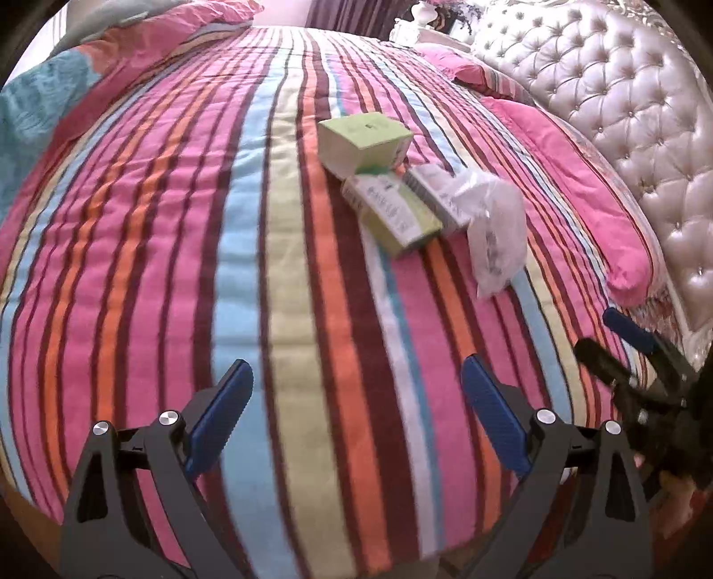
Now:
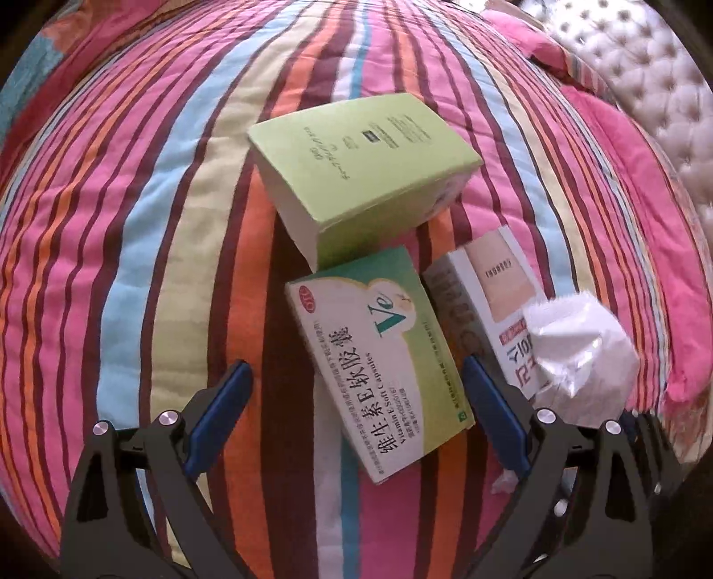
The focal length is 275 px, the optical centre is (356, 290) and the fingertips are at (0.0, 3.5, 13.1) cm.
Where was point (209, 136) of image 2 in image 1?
[270, 135]
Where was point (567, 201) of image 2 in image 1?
[477, 164]
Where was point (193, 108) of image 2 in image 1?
[252, 121]
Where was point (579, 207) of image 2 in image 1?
[487, 167]
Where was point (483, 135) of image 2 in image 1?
[417, 134]
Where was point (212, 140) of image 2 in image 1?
[273, 137]
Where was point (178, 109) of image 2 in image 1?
[240, 121]
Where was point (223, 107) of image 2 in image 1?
[272, 122]
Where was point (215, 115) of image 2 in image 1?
[269, 125]
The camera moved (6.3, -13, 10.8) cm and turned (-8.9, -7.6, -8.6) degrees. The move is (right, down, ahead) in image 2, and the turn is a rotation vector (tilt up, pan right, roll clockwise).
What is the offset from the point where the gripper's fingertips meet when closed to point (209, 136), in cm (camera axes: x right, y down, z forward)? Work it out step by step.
Match in image 1: (270, 135)
Lens distortion: too large to triangulate
Depth by eye ≈ 14.0 cm
Right of the camera ≈ -9.6 cm
Down from the camera ≈ -10.0 cm
Offset = (right, down, depth) - fingertips = (-9.6, -10.0, 14.0) - (0.0, 3.5, 13.1) = (-9.6, -13.5, 0.9) cm
If I closed now, would that point be between the fingertips? no
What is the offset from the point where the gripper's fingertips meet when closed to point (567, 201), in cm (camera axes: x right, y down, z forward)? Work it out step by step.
Match in image 1: (477, 164)
Lens distortion: too large to triangulate
Depth by eye ≈ 19.5 cm
Right of the camera ≈ 20.2 cm
Down from the camera ≈ -8.6 cm
Offset = (right, down, depth) - fingertips = (20.2, -8.6, 19.5) - (0.0, 3.5, 13.1) = (20.2, -12.1, 6.4) cm
If I closed now, would that point be between the fingertips? no
